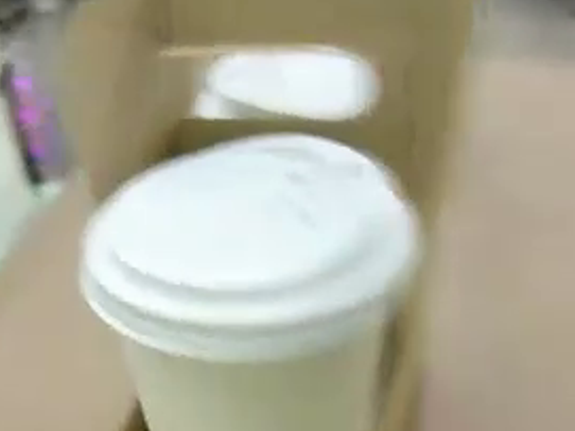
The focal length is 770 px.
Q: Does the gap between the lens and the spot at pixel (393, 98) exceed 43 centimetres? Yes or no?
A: no
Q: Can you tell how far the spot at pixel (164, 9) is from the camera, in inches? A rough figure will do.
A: about 9 inches
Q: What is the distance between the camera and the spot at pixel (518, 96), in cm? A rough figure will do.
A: about 72 centimetres
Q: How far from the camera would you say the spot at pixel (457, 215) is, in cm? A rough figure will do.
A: about 53 centimetres
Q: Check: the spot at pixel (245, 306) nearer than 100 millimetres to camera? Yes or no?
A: no
